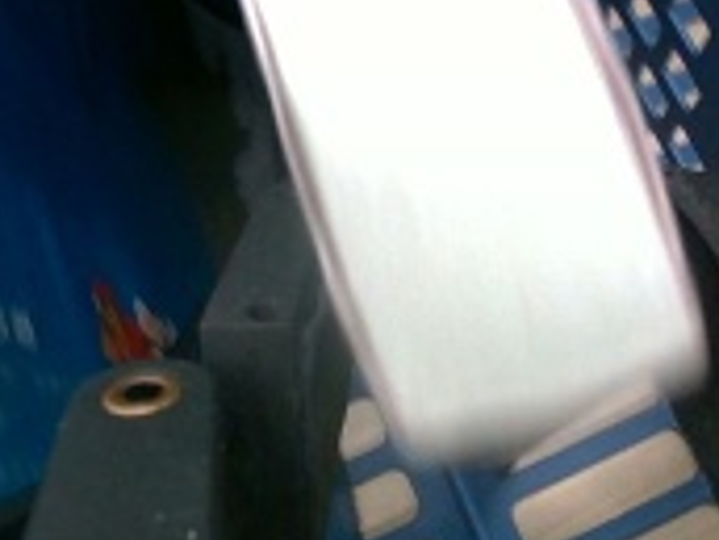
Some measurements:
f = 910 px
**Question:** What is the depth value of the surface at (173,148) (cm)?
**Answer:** 21.9

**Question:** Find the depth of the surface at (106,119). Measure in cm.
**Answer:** 17.9

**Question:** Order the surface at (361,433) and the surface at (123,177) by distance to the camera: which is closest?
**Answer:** surface at (123,177)

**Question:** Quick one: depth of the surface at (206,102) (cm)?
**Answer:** 26.9

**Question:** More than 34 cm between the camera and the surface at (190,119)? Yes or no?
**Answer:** no

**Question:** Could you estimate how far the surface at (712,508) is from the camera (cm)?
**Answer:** 27.2

